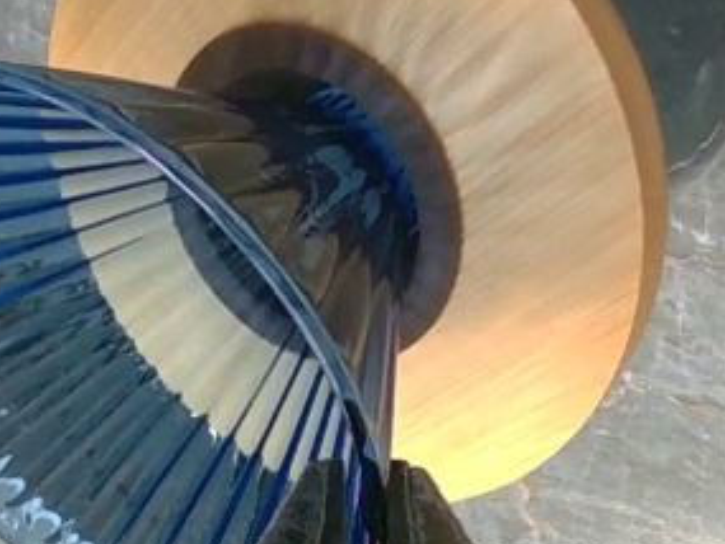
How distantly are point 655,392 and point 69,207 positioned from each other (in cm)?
20.8

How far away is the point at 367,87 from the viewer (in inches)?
6.76

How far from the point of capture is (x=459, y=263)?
174mm

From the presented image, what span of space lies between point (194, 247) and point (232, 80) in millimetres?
32

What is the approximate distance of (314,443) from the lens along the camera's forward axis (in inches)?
7.45

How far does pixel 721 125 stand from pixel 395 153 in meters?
0.15

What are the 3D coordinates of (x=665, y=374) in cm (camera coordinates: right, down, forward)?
(9.1, 3.1, 32.7)

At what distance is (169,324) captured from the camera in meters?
0.20

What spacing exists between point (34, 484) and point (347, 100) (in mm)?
83

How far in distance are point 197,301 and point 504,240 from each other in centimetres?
6.2

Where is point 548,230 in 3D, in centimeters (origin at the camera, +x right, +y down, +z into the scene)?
(2.8, -0.6, 16.4)

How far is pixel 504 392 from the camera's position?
17.9 centimetres

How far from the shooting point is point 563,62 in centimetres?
15.4

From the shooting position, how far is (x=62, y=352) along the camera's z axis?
0.19 m

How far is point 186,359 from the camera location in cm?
20.0

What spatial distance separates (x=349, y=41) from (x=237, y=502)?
0.08 meters

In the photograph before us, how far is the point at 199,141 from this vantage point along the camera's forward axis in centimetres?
13.5

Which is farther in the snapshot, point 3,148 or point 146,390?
point 146,390

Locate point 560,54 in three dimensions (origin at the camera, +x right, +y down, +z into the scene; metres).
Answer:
(0.028, -0.030, 0.154)
